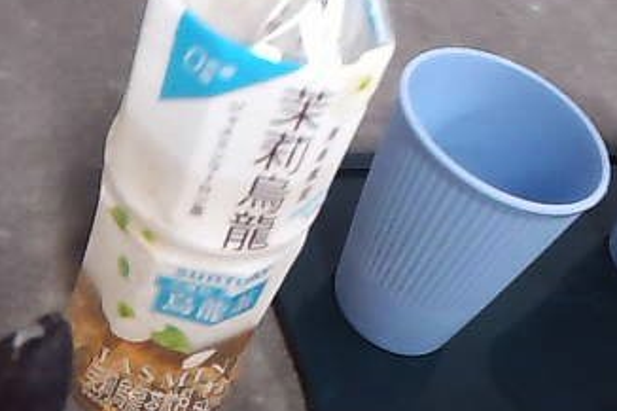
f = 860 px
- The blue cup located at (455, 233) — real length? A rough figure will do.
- close to 122mm
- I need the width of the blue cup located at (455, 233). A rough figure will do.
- Approximately 72mm.
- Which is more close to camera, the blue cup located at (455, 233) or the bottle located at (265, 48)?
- It looks like the bottle is nearer.
